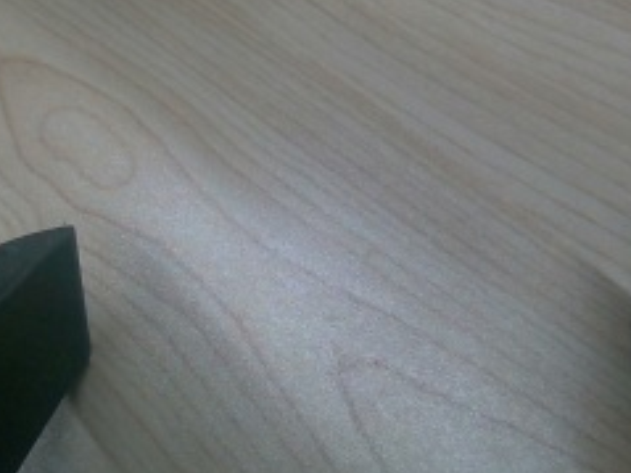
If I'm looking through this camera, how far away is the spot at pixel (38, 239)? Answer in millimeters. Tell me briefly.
The spot at pixel (38, 239) sits about 74 mm away.
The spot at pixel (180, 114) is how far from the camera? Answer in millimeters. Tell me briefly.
Depth: 108 mm.
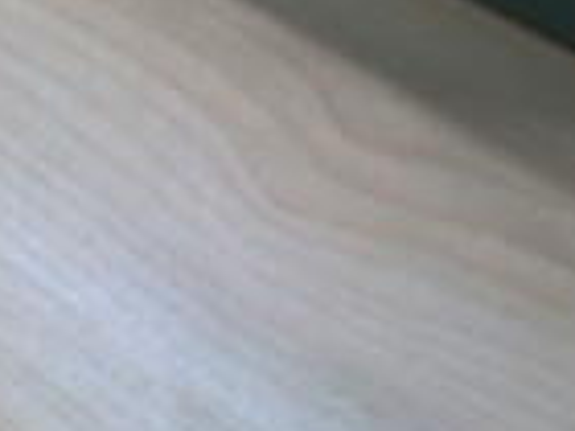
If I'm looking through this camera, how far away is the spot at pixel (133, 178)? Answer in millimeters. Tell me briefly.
The spot at pixel (133, 178) sits about 191 mm away.
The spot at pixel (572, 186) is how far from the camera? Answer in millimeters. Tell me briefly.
Depth: 193 mm.
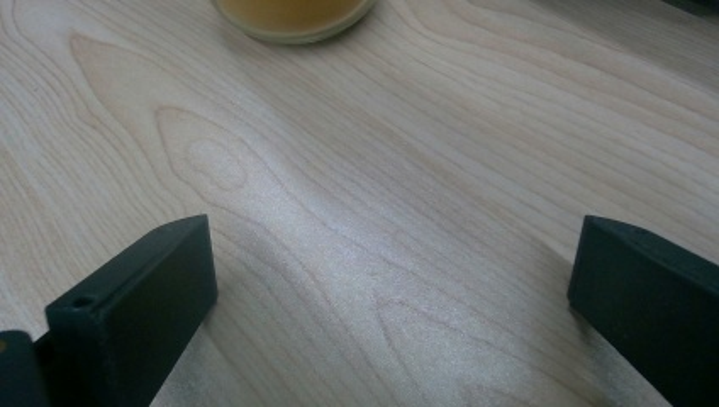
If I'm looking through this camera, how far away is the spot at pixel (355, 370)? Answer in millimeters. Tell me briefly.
The spot at pixel (355, 370) sits about 81 mm away.
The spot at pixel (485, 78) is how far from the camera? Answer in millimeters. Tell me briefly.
Depth: 121 mm.
